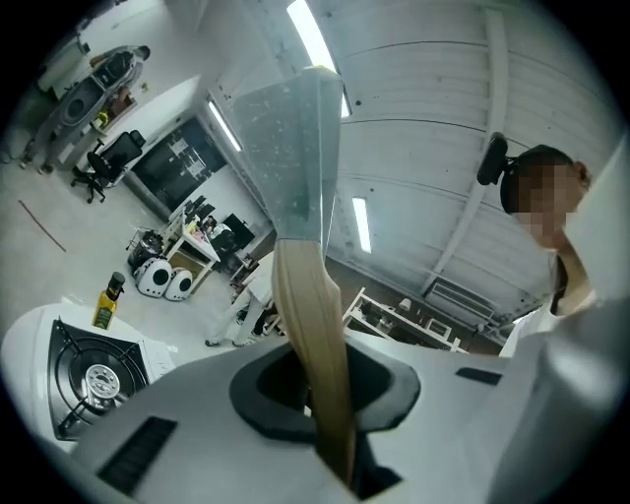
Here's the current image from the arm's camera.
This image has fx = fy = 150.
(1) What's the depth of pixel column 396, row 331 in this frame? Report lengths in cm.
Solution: Close to 240.2 centimeters.
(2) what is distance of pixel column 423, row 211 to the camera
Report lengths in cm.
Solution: About 165.4 centimeters from the camera.
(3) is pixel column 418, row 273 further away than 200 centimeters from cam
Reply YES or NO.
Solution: YES.
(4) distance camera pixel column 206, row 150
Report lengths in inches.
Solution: That's 123.7 inches.
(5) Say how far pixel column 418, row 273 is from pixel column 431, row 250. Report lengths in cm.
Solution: Roughly 77.1 centimeters.
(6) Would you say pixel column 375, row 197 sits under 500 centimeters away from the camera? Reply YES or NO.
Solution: YES.
